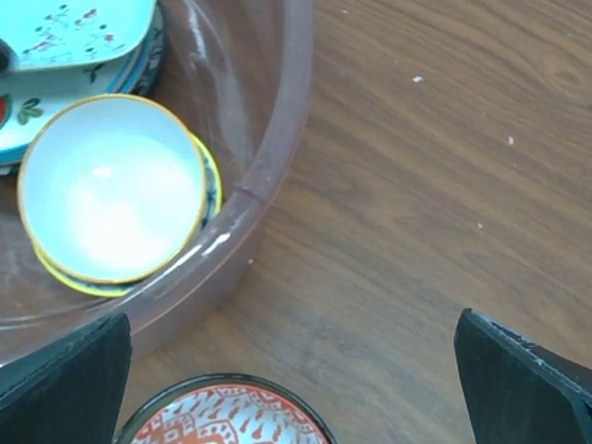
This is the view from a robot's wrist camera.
<question>Which is further off, the point at (248, 365) or the point at (457, 113)?</question>
<answer>The point at (457, 113)</answer>
<question>Tell me the distance from the viewpoint to the point at (445, 88).</question>
<answer>44.5 cm</answer>
<question>Tell me the distance from the viewpoint to the point at (234, 16).</question>
<answer>44.4 cm</answer>
